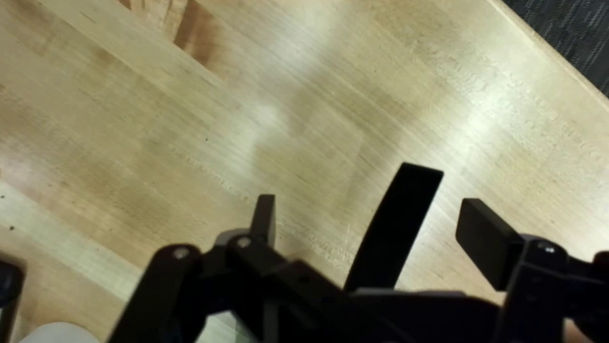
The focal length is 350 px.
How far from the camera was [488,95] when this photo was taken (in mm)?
207

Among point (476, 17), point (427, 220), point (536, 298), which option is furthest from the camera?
point (427, 220)

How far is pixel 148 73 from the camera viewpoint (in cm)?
20.5

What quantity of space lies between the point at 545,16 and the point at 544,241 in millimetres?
1313

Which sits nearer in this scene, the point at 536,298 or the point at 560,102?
the point at 536,298

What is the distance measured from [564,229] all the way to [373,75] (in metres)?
0.16

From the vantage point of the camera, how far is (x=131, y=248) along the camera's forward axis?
22.9cm

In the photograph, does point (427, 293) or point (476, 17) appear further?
point (476, 17)

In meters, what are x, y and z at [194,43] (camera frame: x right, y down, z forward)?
(-0.063, -0.074, 0.201)

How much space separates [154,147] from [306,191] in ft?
0.32

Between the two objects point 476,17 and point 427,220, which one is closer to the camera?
point 476,17

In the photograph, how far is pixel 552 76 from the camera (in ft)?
0.67

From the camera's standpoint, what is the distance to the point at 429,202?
5.17 inches

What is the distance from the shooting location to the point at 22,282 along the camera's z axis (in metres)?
0.23

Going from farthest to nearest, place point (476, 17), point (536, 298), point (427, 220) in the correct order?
point (427, 220) → point (476, 17) → point (536, 298)

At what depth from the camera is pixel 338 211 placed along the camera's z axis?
223 millimetres

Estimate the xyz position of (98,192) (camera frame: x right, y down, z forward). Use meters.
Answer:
(-0.130, 0.013, 0.220)

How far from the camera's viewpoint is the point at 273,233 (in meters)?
0.14

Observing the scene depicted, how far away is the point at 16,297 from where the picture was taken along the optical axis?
0.753 feet

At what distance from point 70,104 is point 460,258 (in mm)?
262

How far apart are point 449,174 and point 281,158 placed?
0.10 m

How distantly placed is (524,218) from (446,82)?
102 mm

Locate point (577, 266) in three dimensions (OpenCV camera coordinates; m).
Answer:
(0.088, 0.031, 0.112)
